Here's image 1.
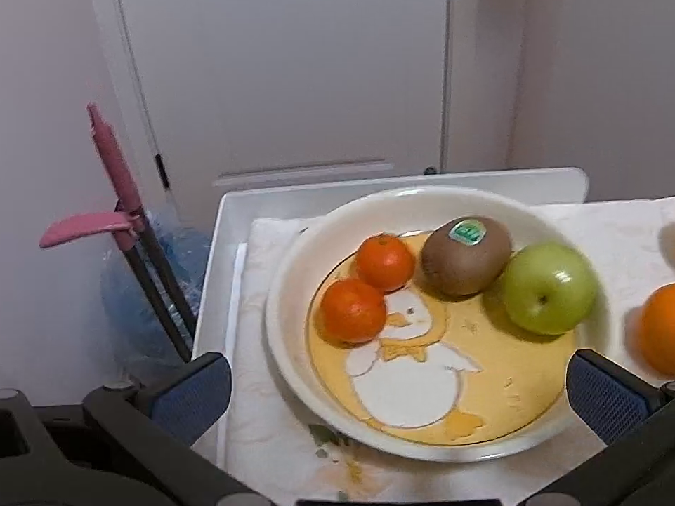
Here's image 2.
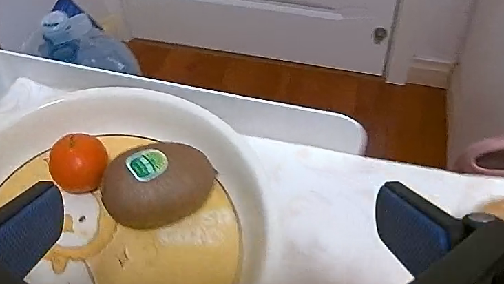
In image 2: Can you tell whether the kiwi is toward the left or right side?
Left
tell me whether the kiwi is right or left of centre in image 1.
Right
